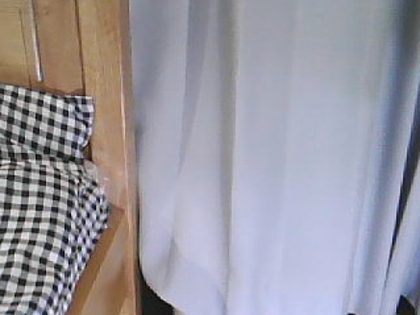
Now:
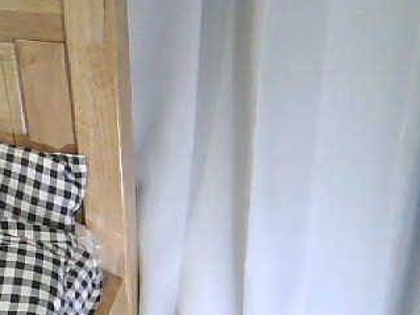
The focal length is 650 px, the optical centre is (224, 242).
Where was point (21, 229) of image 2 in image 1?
[39, 159]
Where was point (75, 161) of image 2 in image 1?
[84, 102]
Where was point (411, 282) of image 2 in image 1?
[378, 219]
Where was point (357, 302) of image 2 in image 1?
[329, 231]
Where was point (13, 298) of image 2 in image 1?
[38, 208]
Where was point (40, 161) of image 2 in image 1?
[53, 102]
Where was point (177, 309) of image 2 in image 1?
[172, 238]
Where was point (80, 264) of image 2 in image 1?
[90, 190]
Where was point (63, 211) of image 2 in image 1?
[74, 146]
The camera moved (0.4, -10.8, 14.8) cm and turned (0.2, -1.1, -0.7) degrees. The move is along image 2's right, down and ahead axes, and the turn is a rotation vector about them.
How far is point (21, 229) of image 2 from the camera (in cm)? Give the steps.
Match in image 1: (39, 159)
Lens distortion: small
Without the rotation = (39, 159) rotated by (-0.2, 1.1, 0.7) degrees = (54, 160)
Disparity in y = 160 − 229 = -69 px
Pixels from centre = 160 − 242 = -82 px
Depth = (focal length × move down − pixels from centre × move ahead) / disparity = (650 × (-10.8) − (-82) × 14.8) / (-69) = (-7020 − (-1213.6)) / (-69) = -5806.4 / (-69) = 84.2 cm
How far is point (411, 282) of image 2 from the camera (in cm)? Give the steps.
Match in image 1: (378, 219)
Lens distortion: small
Without the rotation = (378, 219) rotated by (-0.2, 1.1, 0.7) degrees = (391, 223)
Disparity in y = 223 − 282 = -59 px
Pixels from centre = 223 − 242 = -19 px
Depth = (focal length × move down − pixels from centre × move ahead) / disparity = (650 × (-10.8) − (-19) × 14.8) / (-59) = (-7020 − (-281.2)) / (-59) = -6738.8 / (-59) = 114.2 cm
